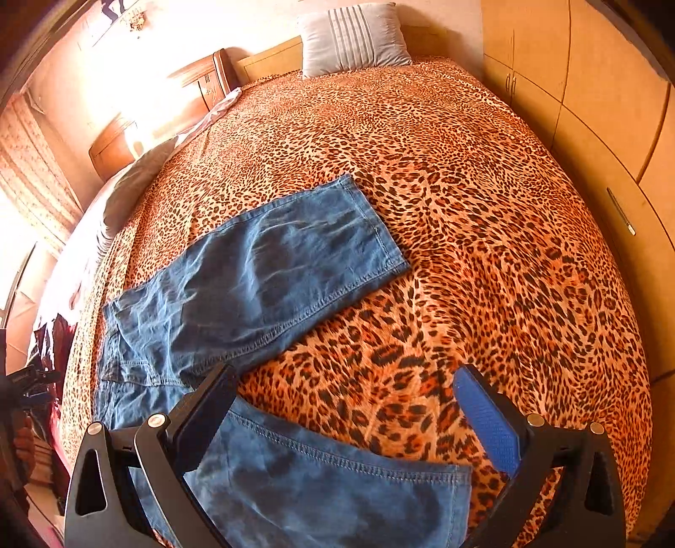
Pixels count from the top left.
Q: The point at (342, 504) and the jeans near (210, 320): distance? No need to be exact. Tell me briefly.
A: The straight-line distance between the point at (342, 504) and the jeans near (210, 320) is 10 inches.
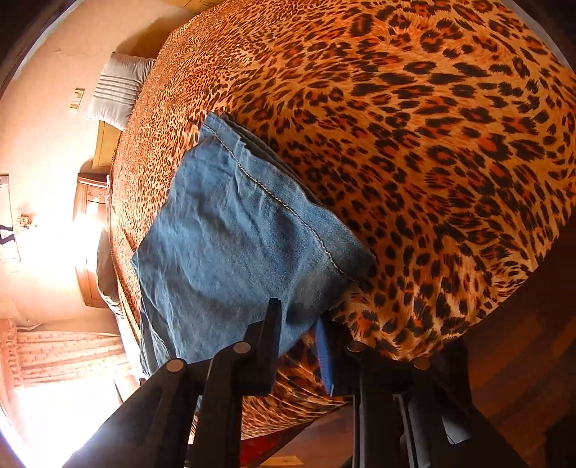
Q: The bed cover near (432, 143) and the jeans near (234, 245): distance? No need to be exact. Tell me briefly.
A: The straight-line distance between the bed cover near (432, 143) and the jeans near (234, 245) is 6 inches.
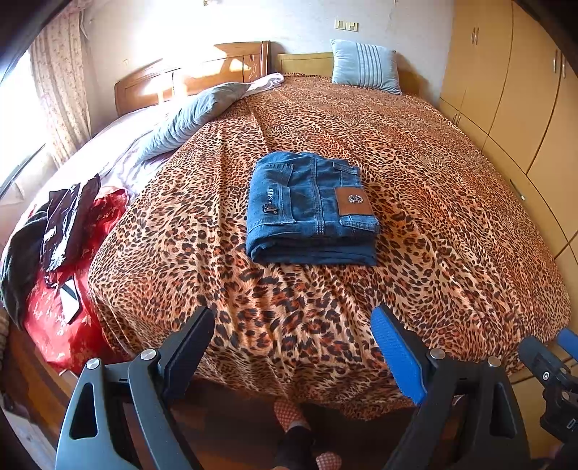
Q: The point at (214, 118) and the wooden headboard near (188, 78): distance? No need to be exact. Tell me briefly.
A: The straight-line distance between the point at (214, 118) and the wooden headboard near (188, 78) is 61 inches.
